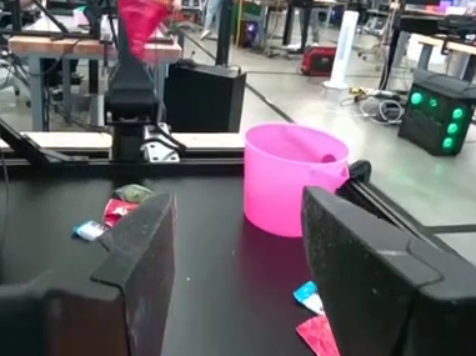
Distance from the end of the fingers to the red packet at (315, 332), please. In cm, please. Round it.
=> 34 centimeters from the fingertips.
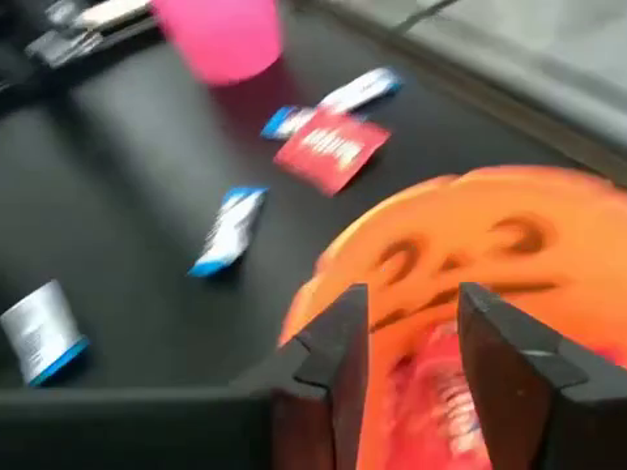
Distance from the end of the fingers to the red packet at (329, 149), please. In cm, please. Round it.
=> 32 centimeters from the fingertips.
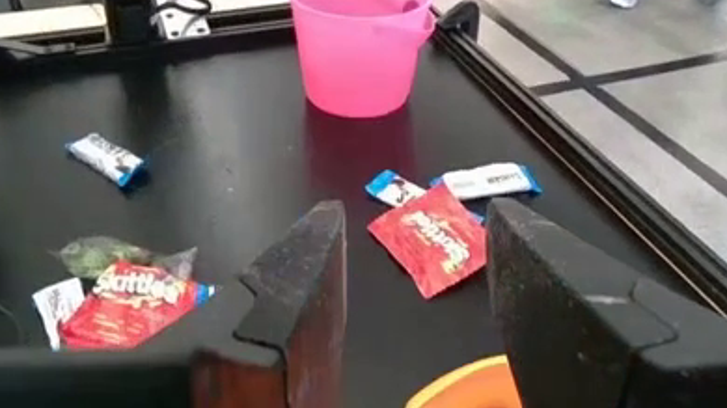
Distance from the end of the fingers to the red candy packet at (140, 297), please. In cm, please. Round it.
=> 33 centimeters from the fingertips.
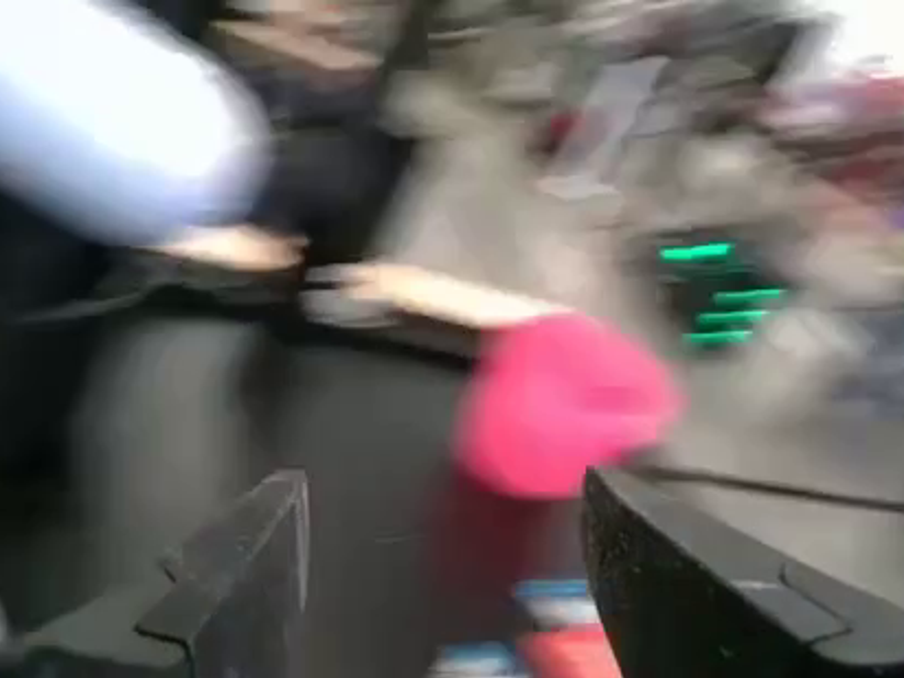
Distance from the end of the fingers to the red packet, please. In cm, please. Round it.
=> 44 centimeters from the fingertips.
